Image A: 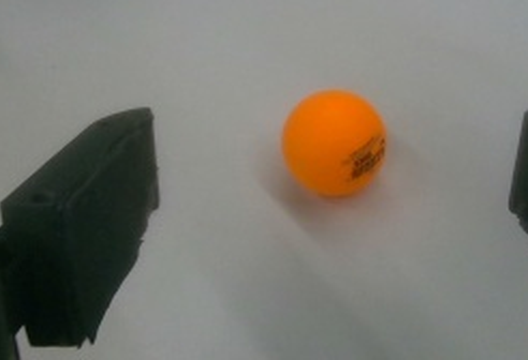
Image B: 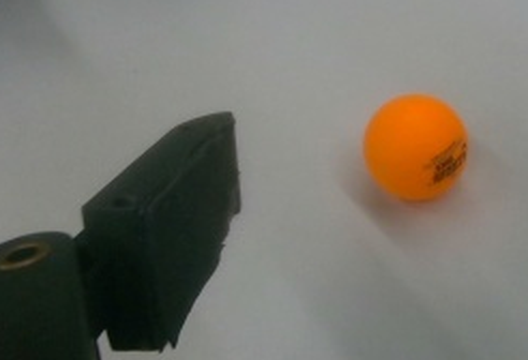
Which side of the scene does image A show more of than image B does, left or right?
Right.

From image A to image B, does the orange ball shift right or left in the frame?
Right.

